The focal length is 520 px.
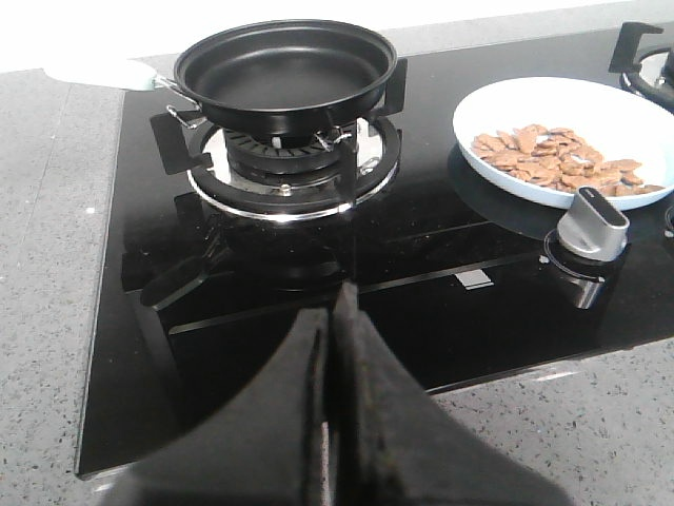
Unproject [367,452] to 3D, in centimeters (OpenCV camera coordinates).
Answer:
(0.4, 3.1, 7.1)

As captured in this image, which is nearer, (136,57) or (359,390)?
(359,390)

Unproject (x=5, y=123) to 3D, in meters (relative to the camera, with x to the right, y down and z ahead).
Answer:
(-0.324, -0.103, 0.508)

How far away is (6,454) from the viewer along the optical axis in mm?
257

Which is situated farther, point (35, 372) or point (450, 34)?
point (450, 34)

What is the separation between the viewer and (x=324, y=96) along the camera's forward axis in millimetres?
414

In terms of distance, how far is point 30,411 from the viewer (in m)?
0.274

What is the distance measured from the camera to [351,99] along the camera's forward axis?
33.8cm

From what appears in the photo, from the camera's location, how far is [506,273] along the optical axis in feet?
1.097

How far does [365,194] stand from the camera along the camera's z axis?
0.394 m

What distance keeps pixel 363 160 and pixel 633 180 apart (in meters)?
0.200

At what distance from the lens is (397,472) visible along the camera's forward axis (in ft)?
0.196

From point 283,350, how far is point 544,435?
0.684ft

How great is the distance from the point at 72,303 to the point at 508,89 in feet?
1.310

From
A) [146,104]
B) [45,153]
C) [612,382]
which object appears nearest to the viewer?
[612,382]

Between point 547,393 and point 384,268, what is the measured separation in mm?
120

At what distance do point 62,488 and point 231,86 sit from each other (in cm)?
29.8

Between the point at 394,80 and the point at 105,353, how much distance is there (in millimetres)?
309

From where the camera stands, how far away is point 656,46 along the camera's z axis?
0.570 metres

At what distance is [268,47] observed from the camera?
1.471 ft

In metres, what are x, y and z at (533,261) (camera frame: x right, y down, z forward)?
(0.129, 0.021, 0.342)

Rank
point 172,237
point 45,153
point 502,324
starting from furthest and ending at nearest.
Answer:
point 45,153
point 172,237
point 502,324

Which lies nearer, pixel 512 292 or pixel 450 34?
pixel 512 292
